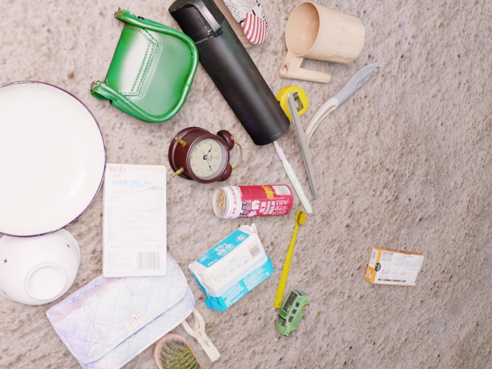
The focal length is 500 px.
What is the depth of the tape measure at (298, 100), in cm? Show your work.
Edges: (285, 86), (302, 115)
Actual size parallel to the image plane ≈ 5.6 cm
Size in pixels = √((302 − 285)² + (115 − 86)²) = 34 px
Distance from the camera = focal length × actual size / size in pixels = 500 × 5.6 / 34 = 82.4 cm
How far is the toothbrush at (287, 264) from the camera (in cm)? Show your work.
Edges: (302, 210), (278, 308)
Actual size parallel to the image plane ≈ 18.8 cm
Size in pixels = √((302 − 278)² + (308 − 210)²) = 101 px
Distance from the camera = focal length × actual size / size in pixels = 500 × 18.8 / 101 = 93.1 cm
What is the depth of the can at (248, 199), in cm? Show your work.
Edges: (212, 202), (293, 200)
Actual size parallel to the image plane ≈ 13.5 cm
Size in pixels = √((293 − 212)² + (202 − 200)²) = 81 px
Distance from the camera = focal length × actual size / size in pixels = 500 × 13.5 / 81 = 83.3 cm
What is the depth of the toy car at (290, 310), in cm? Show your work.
Edges: (301, 291), (282, 334)
Actual size parallel to the image plane ≈ 9.1 cm
Size in pixels = √((301 − 282)² + (334 − 291)²) = 47 px
Distance from the camera = focal length × actual size / size in pixels = 500 × 9.1 / 47 = 96.8 cm
